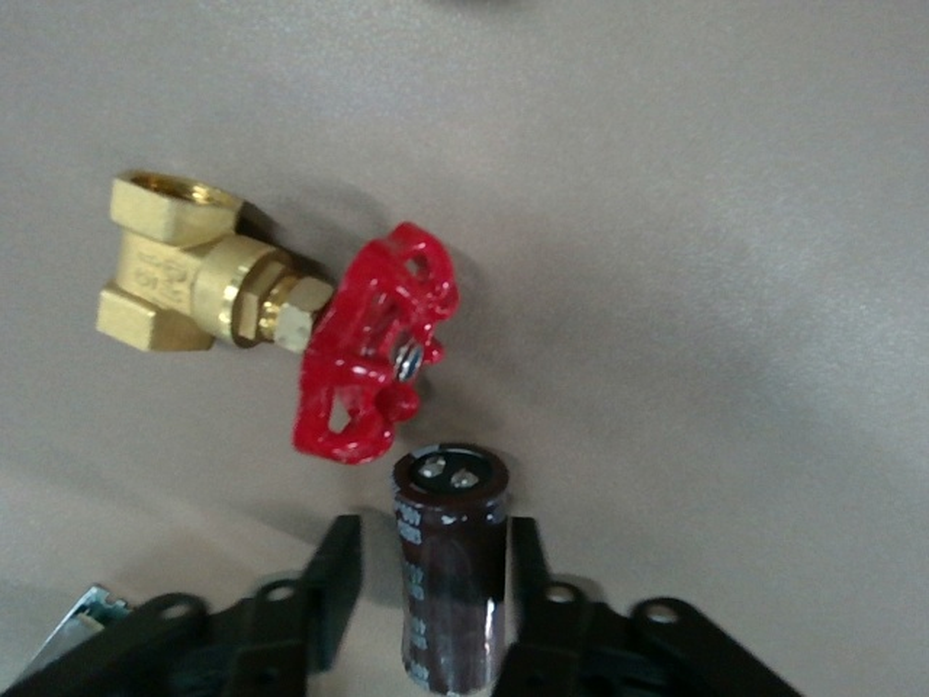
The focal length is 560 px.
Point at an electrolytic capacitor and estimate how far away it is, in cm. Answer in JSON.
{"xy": [452, 568], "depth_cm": 13.4}
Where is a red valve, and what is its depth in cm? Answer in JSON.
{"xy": [370, 365], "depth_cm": 9.7}
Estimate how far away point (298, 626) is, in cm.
10.4
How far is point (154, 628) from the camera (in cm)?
10.3
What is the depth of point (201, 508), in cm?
16.1
